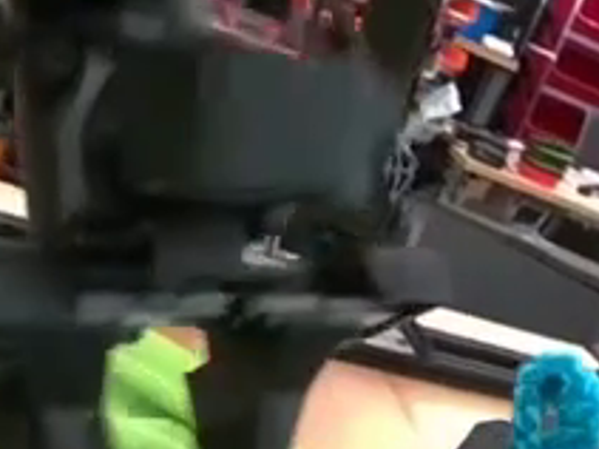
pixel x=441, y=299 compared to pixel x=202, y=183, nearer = pixel x=202, y=183
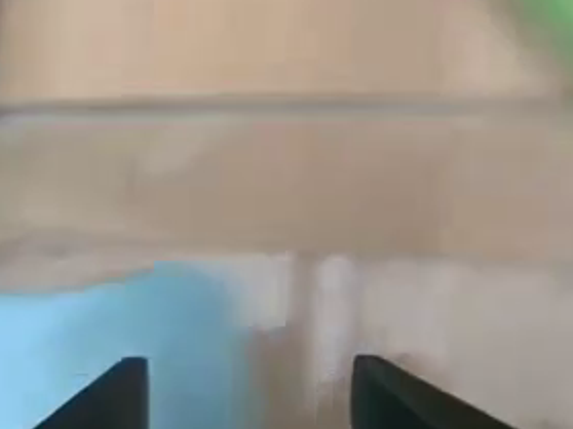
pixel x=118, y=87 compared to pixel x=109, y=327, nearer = pixel x=109, y=327
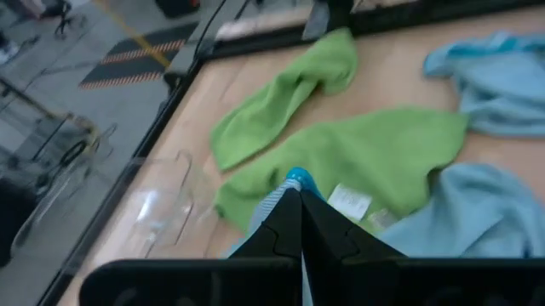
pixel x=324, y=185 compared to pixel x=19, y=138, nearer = pixel x=324, y=185
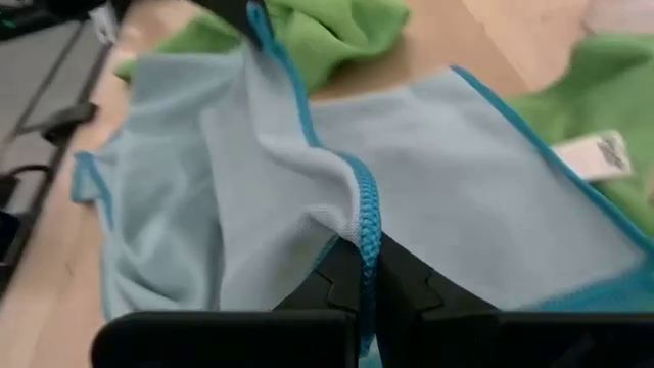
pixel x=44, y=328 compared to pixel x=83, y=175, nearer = pixel x=44, y=328
